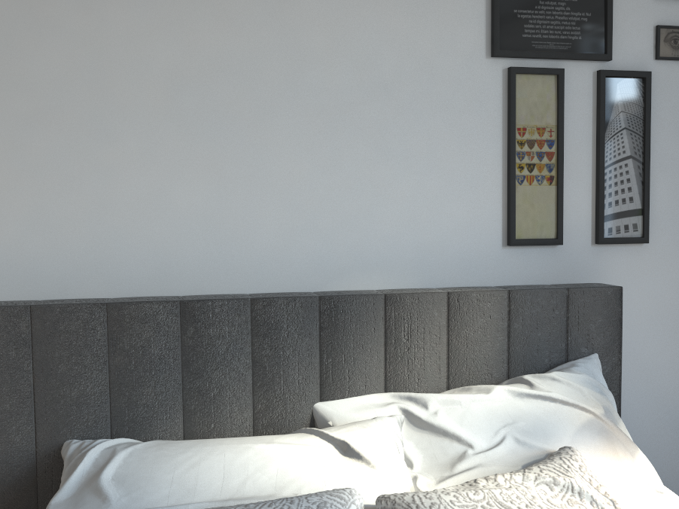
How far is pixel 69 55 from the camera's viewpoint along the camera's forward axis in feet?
5.46

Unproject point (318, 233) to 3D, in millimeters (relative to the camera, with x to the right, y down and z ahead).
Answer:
(-56, -56, 1811)

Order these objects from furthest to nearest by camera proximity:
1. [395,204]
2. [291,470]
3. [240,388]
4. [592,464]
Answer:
[395,204], [240,388], [592,464], [291,470]

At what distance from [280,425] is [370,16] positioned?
1106mm

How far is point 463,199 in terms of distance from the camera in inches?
74.4

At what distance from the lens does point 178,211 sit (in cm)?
174

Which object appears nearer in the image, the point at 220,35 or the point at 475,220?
the point at 220,35

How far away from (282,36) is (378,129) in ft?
1.16

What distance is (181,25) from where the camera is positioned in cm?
171

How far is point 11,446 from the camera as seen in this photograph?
60.1 inches

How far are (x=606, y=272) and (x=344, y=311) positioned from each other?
0.85 metres

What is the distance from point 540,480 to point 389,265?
2.39 ft

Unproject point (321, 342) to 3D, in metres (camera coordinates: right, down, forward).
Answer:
(-0.05, 0.22, 1.66)

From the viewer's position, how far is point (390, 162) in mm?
1841

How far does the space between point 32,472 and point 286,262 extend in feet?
2.60

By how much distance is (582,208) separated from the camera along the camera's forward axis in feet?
6.43

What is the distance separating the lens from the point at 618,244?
199cm

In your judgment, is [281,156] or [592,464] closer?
[592,464]

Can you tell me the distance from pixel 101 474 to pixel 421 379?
79 centimetres

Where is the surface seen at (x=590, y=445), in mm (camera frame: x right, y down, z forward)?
(568, 432, 1517)

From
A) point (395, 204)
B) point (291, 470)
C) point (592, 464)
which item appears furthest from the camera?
point (395, 204)

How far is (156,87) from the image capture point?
1.71 meters

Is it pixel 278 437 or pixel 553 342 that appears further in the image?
pixel 553 342
